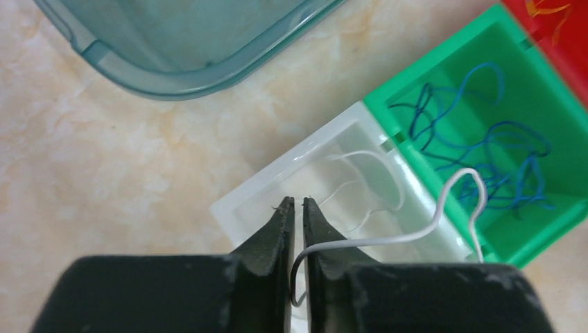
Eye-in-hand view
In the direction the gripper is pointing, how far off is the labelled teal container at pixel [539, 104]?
89 mm

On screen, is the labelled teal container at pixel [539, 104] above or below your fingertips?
above

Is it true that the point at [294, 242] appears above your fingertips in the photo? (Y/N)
N

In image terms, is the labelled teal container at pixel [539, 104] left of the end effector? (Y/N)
N

